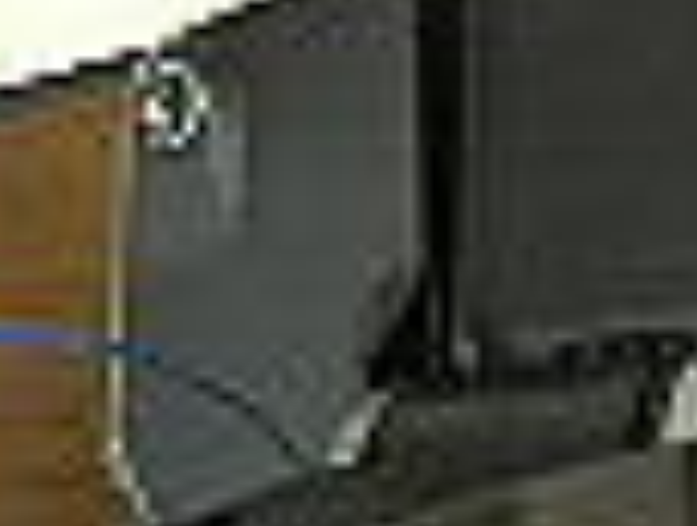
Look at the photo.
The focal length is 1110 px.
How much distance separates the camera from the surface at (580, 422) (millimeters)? Its depth is about 388 mm.
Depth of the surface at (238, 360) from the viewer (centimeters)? 63.7 cm, roughly.
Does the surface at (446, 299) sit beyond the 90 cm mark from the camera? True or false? false
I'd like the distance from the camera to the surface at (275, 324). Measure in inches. The surface at (275, 324) sits about 24.4 in away.
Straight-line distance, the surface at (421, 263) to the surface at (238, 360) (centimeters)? 13.2 cm
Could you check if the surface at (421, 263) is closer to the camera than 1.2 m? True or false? true
